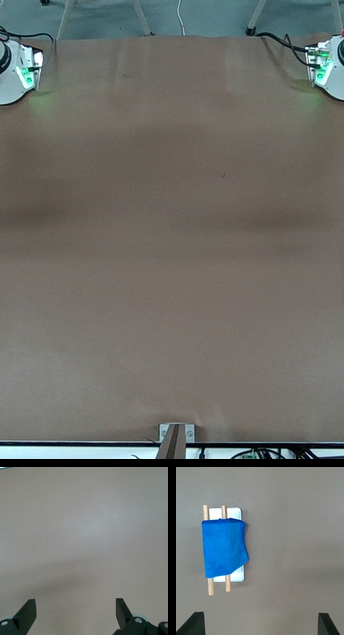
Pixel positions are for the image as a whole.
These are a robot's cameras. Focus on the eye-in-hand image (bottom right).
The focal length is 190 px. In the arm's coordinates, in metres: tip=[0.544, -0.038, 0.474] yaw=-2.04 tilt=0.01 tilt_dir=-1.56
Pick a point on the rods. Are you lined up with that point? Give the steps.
Rods: pixel (205, 511)
Going straight down, the gripper lands at: (269, 558)
Gap right in the picture ≈ -0.158 m
Gap up in the picture ≈ 0.140 m
Picture right, in the arm's axes = (cos(yaw), sin(yaw)) = (cos(-2.04), sin(-2.04)) = (-0.452, -0.892)
Picture up, in the arm's axes = (-sin(yaw), cos(yaw)) = (0.892, -0.452)
Move = gap right * picture right + gap up * picture up = -0.158 * (-0.452, -0.892) + 0.140 * (0.892, -0.452) = (0.196, 0.078) m
Goal = tip + move = (0.544, -0.038) + (0.196, 0.078) = (0.740, 0.040) m
Distance to move = sqrt(0.196^2 + 0.078^2) = 0.211 m
Lined up (within 0.02 m)? 0.211 >= 0.02, so no
